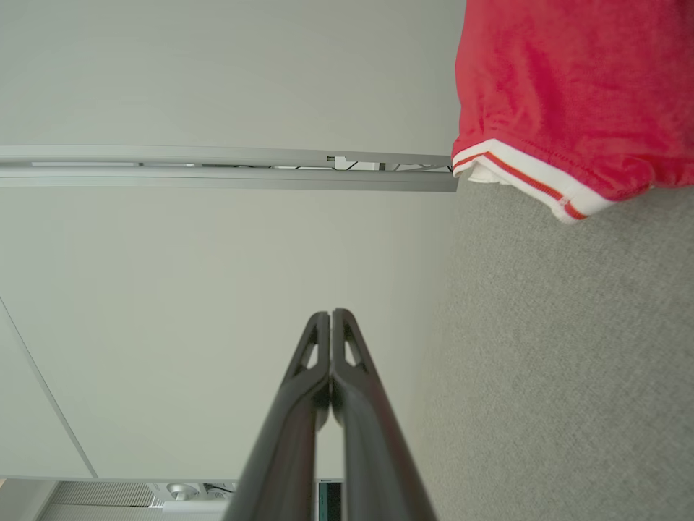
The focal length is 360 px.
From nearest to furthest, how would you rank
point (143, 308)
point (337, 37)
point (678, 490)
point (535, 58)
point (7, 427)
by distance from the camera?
1. point (678, 490)
2. point (535, 58)
3. point (337, 37)
4. point (143, 308)
5. point (7, 427)

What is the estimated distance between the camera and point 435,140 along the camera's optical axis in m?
0.68

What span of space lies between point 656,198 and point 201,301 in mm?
794

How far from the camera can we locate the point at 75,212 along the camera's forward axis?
689 millimetres

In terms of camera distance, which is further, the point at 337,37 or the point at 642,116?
the point at 337,37

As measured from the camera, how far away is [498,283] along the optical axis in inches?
11.15

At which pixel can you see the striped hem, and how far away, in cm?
(538, 174), 17.1 cm

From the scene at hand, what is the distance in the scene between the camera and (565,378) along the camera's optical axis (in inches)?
7.76

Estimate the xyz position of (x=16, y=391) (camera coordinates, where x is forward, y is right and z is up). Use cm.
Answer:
(85.4, -87.8, -34.4)

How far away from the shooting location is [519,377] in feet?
0.79

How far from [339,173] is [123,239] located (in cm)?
46.6

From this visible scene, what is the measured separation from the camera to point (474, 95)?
22.3cm

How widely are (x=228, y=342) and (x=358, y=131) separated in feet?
1.83

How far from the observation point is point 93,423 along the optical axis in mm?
921

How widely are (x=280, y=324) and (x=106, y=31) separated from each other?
24.84 inches

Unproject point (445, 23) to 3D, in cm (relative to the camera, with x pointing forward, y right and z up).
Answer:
(60.5, 15.6, 37.9)

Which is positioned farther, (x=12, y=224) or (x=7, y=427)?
(x=7, y=427)

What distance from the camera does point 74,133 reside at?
644 mm
